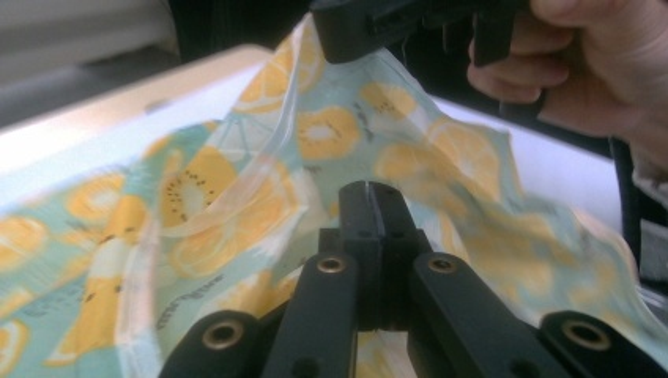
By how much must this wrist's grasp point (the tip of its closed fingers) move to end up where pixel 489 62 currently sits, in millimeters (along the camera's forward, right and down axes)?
(51, 65, -69)

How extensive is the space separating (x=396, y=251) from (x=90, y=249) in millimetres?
246

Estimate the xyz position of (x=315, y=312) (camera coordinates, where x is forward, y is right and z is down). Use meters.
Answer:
(0.059, -0.003, 0.021)

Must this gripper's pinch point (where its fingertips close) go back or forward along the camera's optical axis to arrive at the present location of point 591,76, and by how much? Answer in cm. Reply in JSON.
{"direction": "forward", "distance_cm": 6.7}

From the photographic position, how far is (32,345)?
0.190 meters

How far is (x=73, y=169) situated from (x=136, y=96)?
0.184 m

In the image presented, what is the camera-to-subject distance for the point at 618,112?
18.6cm

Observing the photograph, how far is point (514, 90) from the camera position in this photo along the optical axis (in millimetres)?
190

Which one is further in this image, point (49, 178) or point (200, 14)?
point (200, 14)

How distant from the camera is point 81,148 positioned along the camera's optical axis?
307 mm

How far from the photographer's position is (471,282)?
0.217 feet

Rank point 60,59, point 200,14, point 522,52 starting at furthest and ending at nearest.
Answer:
point 200,14 > point 60,59 > point 522,52

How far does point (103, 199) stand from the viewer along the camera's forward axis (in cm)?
27.2

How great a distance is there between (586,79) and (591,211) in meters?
0.253

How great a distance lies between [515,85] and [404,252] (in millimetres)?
154

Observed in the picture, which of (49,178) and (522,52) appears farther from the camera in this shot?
(49,178)

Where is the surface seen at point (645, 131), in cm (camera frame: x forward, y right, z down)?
(19.3, 17.7, -3.3)

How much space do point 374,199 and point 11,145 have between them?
417 millimetres

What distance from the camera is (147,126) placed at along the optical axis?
0.346 meters

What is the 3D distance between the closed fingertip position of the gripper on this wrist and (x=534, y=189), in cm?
35.1

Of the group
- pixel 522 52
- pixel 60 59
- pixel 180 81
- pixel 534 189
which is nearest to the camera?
pixel 522 52

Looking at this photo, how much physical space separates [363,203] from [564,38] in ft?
0.464

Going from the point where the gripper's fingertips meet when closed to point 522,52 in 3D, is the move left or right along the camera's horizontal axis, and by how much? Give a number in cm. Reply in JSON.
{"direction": "right", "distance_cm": 8.7}

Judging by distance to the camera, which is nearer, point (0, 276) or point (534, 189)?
point (0, 276)

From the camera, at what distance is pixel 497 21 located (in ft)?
0.483

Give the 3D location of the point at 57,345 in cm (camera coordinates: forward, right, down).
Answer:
(19.2, -15.7, 8.8)

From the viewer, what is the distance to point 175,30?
1629 mm
